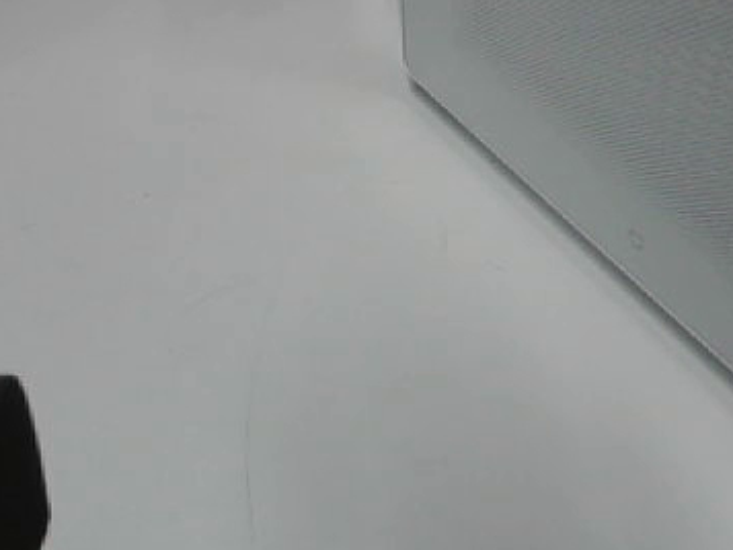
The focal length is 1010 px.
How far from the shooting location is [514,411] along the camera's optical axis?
412 millimetres

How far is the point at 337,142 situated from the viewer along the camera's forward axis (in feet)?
1.719

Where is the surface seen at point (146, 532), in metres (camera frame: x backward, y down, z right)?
(-0.394, 0.096, -0.081)

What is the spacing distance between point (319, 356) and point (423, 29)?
179 mm

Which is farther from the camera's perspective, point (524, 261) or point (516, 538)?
point (524, 261)

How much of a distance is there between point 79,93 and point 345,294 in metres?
0.212

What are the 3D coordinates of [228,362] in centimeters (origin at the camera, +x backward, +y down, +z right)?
(-44.0, 3.7, -5.8)

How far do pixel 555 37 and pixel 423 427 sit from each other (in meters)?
0.168

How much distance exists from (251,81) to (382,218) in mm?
130

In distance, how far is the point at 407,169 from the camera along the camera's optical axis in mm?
507

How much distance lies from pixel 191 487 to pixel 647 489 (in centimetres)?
17.5

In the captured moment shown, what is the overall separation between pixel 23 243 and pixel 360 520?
22.1cm

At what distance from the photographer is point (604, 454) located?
0.395 metres

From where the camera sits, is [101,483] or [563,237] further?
[563,237]

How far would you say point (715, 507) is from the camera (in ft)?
1.238

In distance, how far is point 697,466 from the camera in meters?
0.388

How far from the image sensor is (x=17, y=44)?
59.9cm

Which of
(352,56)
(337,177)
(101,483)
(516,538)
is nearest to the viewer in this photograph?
(516,538)

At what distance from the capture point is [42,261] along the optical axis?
0.487 metres

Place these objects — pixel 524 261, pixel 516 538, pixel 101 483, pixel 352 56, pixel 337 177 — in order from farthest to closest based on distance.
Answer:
pixel 352 56
pixel 337 177
pixel 524 261
pixel 101 483
pixel 516 538

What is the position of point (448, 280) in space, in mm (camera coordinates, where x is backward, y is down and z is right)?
(-458, 2, 37)

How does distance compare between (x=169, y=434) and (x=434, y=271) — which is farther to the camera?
(x=434, y=271)

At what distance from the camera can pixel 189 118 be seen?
0.546 m
